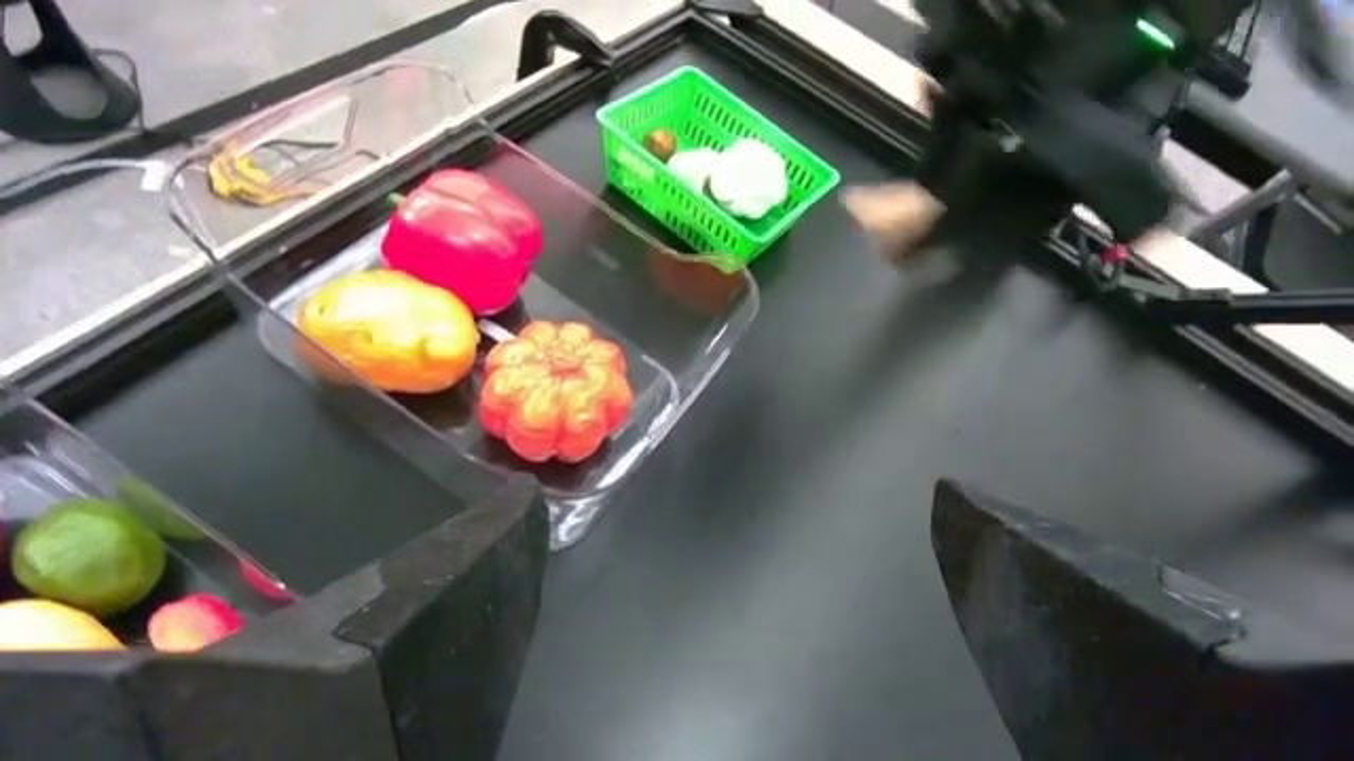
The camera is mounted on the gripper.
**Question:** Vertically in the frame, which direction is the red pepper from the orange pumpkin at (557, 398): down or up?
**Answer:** up

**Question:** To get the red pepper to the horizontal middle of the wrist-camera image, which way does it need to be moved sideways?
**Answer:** right

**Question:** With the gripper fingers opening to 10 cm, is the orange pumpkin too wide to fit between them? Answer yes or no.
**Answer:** no

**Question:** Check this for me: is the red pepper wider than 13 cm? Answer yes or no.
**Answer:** no

